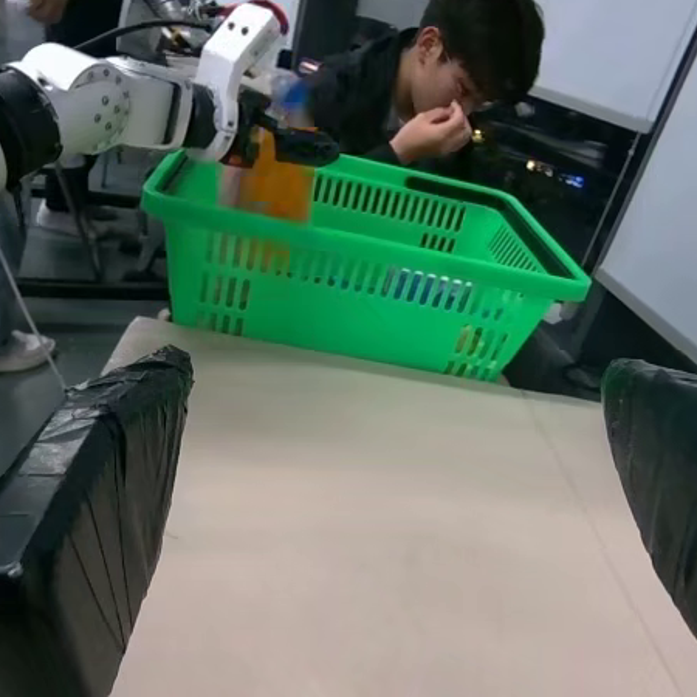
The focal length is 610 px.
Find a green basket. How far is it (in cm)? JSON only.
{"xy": [355, 264], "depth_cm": 54.4}
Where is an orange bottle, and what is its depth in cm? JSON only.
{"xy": [265, 186], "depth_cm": 55.6}
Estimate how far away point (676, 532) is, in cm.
8.0
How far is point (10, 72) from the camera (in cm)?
32.6
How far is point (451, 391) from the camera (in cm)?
57.6
